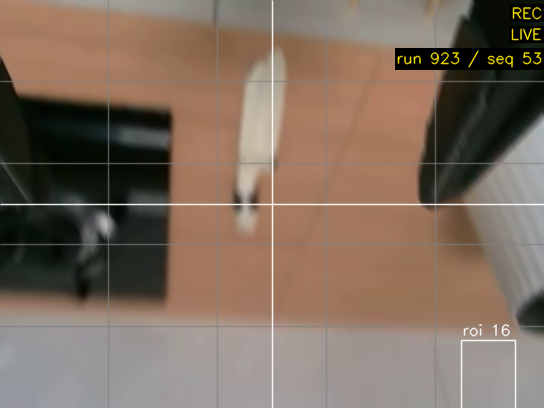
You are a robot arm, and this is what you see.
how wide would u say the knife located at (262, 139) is About 4.2 centimetres
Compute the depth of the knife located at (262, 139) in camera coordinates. About 52.1 centimetres
